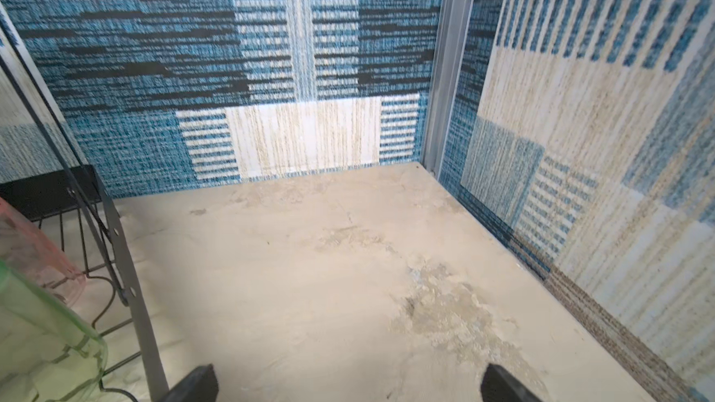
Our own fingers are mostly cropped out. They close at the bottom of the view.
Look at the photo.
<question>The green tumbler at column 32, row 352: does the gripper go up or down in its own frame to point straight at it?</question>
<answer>Down</answer>
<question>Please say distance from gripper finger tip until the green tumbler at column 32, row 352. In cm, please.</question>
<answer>19.0 cm</answer>
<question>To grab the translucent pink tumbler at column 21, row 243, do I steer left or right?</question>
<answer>Left</answer>
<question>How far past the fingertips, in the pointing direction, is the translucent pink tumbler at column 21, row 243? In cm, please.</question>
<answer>11.7 cm</answer>
